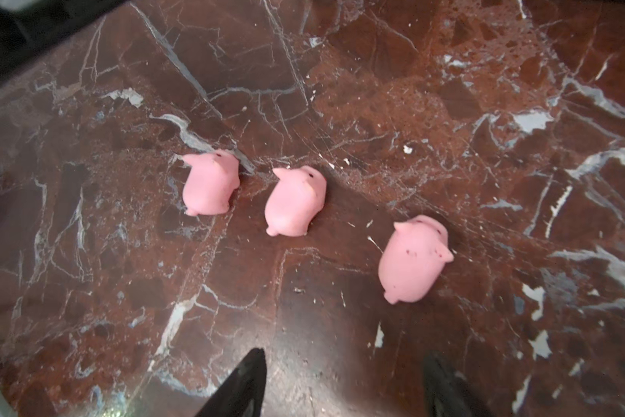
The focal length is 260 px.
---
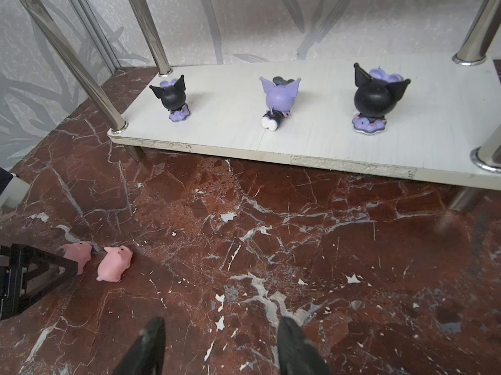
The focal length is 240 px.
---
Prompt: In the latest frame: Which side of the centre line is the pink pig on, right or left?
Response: left

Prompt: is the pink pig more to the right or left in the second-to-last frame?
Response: right

